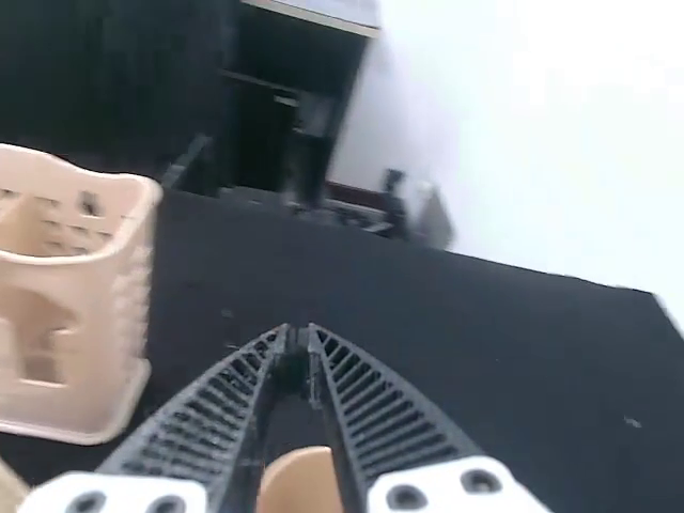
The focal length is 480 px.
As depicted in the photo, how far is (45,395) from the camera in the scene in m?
0.298

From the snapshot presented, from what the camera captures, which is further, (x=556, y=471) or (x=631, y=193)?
(x=631, y=193)

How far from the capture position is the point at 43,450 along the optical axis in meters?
0.284

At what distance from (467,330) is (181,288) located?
25.0 centimetres

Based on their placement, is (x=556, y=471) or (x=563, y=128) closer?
(x=556, y=471)

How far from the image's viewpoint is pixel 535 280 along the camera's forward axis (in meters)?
0.509

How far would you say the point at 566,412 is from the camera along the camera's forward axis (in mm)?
394

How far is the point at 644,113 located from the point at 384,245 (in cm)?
49.8

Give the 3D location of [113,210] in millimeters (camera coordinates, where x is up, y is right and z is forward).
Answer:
(23, -131, 287)

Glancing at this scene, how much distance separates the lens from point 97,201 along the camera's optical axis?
285 mm

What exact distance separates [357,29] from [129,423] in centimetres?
118.4

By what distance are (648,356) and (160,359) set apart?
0.439 metres

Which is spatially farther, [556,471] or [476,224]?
[476,224]

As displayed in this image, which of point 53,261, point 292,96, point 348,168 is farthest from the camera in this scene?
point 348,168

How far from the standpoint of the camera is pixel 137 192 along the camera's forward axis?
27.9 cm

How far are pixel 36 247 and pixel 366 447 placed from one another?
284 mm

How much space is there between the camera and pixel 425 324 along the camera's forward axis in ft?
1.402

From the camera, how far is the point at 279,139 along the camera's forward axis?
1.475 metres

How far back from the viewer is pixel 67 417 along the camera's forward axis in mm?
300

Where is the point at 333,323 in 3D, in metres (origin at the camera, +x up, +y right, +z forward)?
(-0.062, -0.002, 0.404)

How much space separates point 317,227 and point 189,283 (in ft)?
0.476

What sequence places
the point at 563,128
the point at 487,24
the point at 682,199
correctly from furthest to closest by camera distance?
the point at 487,24 > the point at 563,128 > the point at 682,199

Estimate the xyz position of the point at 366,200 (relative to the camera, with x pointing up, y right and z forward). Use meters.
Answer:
(0.167, 0.103, 1.651)
